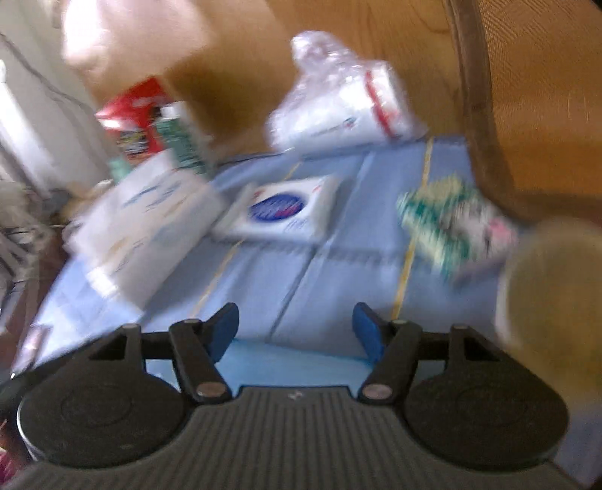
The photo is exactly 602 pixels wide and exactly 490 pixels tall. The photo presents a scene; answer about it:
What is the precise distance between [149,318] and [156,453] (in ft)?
0.734

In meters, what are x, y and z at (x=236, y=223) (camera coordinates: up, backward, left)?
(0.022, -0.279, 0.060)

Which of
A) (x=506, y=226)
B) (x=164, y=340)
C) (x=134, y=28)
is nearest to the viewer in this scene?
(x=164, y=340)

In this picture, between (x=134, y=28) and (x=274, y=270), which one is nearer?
(x=274, y=270)

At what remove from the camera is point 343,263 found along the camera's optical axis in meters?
0.197

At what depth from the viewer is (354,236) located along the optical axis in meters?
0.211

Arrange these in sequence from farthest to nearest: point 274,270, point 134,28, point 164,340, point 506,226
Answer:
point 134,28 > point 274,270 > point 506,226 > point 164,340

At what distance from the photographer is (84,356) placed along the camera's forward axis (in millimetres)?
58

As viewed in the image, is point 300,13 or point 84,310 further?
point 84,310

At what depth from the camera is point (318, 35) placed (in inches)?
9.52

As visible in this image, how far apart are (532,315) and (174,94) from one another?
1.626 feet

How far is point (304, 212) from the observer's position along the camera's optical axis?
0.816 feet

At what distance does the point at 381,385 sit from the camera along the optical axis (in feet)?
0.190

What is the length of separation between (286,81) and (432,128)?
181 mm

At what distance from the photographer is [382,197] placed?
0.231 metres

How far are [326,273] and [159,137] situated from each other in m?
0.301

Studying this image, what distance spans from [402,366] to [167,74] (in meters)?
0.468

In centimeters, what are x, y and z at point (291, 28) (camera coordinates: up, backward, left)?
(24.1, -24.5, 0.5)

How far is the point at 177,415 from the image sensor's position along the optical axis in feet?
0.152

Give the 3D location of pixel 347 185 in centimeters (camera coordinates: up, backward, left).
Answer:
(5.8, -26.5, -5.0)

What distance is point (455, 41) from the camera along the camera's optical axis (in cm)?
17.9

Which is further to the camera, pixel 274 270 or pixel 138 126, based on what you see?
pixel 138 126

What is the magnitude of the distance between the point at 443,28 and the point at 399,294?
0.830ft
